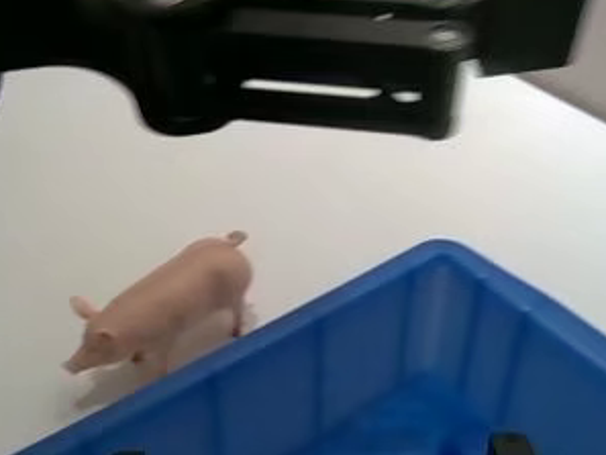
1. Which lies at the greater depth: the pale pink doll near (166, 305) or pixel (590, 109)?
Pixel (590, 109).
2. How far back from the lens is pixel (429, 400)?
Approx. 13.6 in.
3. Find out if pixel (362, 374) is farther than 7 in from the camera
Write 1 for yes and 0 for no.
1
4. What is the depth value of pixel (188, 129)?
Approx. 5.3 in.
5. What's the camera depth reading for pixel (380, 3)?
Approx. 4.9 in.
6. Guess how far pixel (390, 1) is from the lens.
Approx. 4.9 in.
